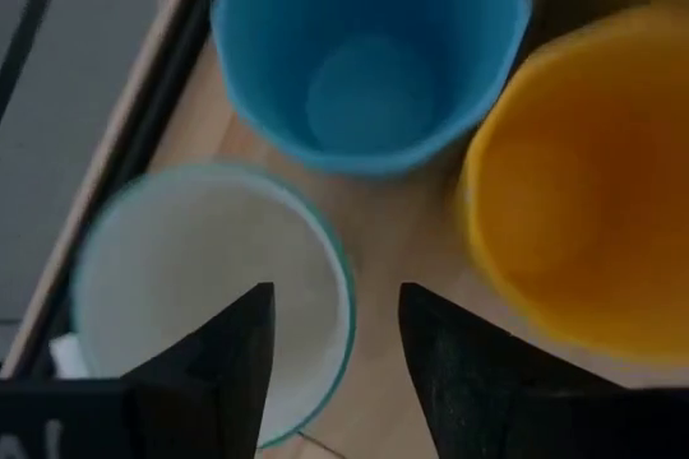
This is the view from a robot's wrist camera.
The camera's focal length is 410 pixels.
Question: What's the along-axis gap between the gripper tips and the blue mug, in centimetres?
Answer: 12.6

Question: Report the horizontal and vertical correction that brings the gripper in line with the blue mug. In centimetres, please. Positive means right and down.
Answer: (1.9, -5.8)

